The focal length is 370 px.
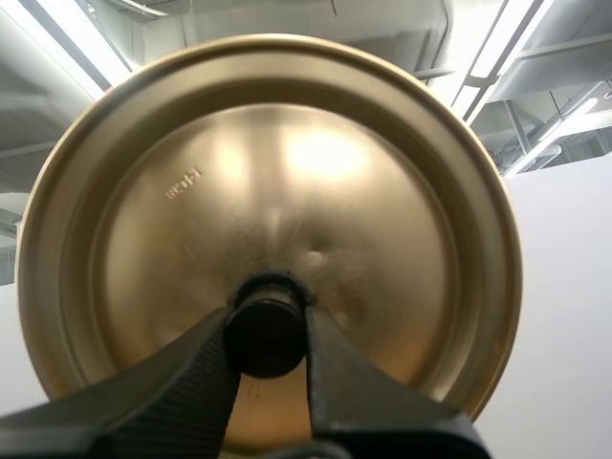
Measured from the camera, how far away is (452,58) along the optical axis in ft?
6.28

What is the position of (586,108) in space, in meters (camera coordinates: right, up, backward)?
(2.038, 0.895, -2.738)

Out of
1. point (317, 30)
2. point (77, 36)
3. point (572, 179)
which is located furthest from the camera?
point (317, 30)

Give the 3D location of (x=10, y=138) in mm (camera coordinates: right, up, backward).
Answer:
(-1549, 464, -1886)

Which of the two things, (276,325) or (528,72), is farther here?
(528,72)

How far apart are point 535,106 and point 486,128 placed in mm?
408

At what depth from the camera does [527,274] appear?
447mm

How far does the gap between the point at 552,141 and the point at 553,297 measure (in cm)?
333.1

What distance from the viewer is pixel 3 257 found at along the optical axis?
2.86 m

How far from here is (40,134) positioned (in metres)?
1.88

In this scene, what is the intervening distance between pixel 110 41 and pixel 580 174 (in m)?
1.28

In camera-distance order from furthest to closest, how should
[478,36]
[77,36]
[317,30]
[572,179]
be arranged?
[478,36] > [317,30] > [77,36] > [572,179]

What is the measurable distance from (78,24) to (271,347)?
121.5cm

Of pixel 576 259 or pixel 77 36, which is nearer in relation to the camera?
pixel 576 259

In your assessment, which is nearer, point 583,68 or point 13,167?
point 583,68

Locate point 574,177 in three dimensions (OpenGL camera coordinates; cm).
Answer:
(33.8, 6.6, -47.6)

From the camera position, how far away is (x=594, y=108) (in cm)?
276.5

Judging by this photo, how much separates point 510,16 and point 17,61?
2.00 m

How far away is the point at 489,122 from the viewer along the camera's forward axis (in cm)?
323.0

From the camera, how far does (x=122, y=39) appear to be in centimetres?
147.8

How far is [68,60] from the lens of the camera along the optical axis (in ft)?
3.48

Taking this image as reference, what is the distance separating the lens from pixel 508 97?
6.935ft
